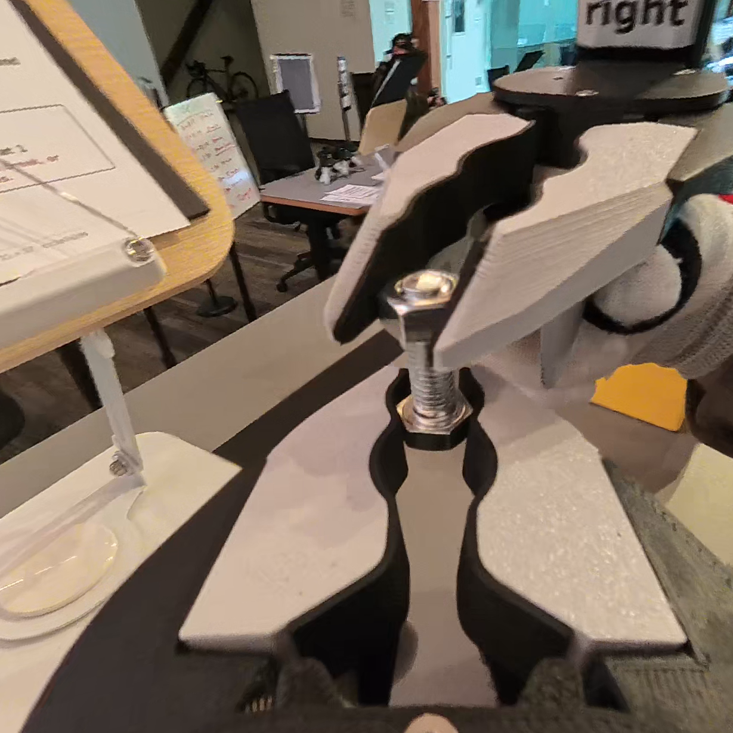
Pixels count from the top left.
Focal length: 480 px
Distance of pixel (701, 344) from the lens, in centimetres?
18.7 centimetres
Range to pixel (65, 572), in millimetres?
303 millimetres
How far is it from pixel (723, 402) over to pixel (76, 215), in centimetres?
32.1 centimetres
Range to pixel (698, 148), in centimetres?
10.7 centimetres
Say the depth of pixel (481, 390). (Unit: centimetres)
11.1 centimetres
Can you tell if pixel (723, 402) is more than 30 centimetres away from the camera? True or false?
false
